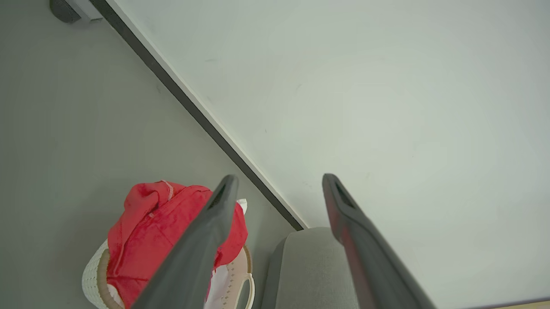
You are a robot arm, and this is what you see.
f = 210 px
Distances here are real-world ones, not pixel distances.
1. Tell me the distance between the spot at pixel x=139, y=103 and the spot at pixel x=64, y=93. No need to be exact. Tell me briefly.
Around 0.17 m.
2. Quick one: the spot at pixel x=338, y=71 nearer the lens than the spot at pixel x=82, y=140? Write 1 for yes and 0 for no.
0
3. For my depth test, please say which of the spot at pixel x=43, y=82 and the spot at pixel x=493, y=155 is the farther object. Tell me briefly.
Looks like the spot at pixel x=493, y=155.
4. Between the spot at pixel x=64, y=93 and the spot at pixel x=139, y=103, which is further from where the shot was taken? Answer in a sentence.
The spot at pixel x=139, y=103 sits farther back.
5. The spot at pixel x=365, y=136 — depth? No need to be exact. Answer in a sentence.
I'd say 0.71 m.
